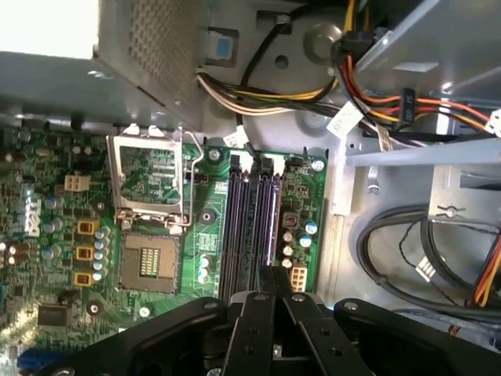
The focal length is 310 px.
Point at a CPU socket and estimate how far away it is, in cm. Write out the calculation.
Position in the image: (153, 254)
Edges: (120, 260), (178, 265)
Span in pixels = √((178 - 120)² + (265 - 260)²) = 58 px
Real span ≈ 4.1 cm
Depth = focal length · real span / span in pixels = 310 · 4.1 / 58 = 21.9 cm
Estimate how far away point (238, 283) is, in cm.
21.6
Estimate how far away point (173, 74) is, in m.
0.140
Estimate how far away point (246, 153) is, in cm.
21.1
